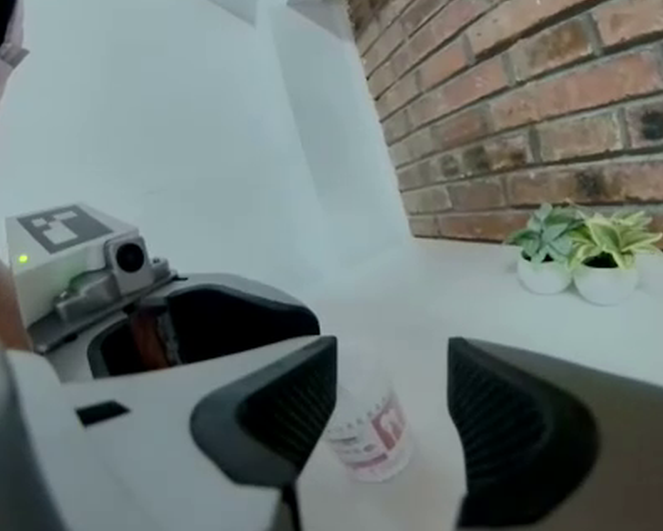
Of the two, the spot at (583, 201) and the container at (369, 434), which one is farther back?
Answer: The spot at (583, 201).
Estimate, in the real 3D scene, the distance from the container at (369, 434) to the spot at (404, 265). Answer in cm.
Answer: Estimated: 37.4 cm.
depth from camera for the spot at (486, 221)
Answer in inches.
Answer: Maybe 14.7 in.
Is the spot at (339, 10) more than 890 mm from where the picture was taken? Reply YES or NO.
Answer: NO
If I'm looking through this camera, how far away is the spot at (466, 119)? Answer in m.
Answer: The camera is 0.317 m from the spot at (466, 119).
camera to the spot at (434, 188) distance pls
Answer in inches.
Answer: Roughly 18.0 in from the viewpoint.
